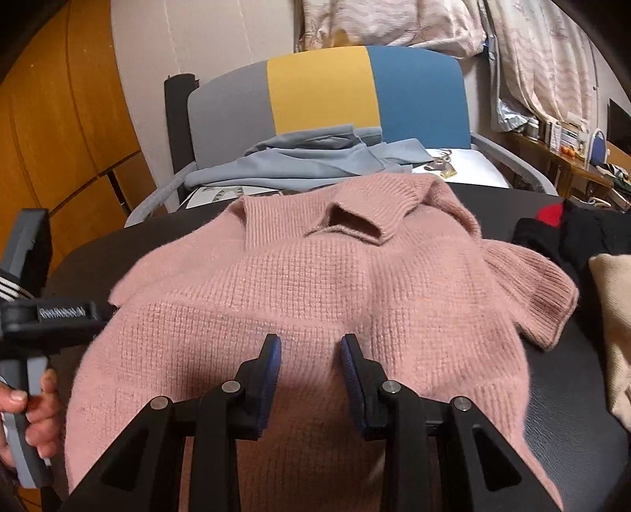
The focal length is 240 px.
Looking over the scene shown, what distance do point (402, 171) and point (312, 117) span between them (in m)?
0.411

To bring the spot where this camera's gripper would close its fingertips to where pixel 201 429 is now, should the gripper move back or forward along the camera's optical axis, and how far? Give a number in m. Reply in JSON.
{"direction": "back", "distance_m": 0.071}

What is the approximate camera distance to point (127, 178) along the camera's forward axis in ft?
3.270

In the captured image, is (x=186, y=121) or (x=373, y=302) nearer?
(x=373, y=302)

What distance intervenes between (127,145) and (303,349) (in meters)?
1.555

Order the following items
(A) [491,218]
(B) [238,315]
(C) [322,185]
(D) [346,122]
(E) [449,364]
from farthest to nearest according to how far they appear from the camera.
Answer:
(D) [346,122]
(C) [322,185]
(A) [491,218]
(B) [238,315]
(E) [449,364]

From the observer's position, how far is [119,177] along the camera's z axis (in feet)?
3.057

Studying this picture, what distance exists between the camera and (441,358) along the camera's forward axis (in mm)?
111

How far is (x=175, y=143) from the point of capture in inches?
36.15

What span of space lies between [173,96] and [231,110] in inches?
15.21

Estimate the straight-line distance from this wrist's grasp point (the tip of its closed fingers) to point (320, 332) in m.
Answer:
0.007

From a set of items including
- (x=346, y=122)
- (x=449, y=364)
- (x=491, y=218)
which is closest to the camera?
(x=449, y=364)

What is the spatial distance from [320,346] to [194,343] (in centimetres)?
7.3

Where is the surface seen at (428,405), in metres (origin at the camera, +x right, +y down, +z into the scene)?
(0.043, 0.047, 0.071)

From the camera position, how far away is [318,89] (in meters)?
0.676

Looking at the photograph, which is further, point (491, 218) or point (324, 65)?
point (324, 65)

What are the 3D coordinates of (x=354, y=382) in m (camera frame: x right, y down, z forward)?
(0.018, 0.043, 0.090)

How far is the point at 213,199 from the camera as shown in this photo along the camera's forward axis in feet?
2.224

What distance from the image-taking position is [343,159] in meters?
0.668

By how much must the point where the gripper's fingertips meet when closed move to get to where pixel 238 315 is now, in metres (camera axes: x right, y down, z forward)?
(-0.042, -0.013, 0.005)

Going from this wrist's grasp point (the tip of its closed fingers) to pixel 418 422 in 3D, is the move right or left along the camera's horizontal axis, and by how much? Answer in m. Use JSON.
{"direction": "right", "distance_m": 0.033}

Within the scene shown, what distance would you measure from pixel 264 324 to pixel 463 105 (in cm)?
101.5

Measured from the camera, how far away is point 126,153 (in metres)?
0.964

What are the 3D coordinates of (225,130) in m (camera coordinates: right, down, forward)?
(-0.337, -0.569, 0.806)

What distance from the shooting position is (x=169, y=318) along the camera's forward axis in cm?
12.7

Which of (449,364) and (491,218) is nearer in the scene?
(449,364)

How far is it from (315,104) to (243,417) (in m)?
0.908
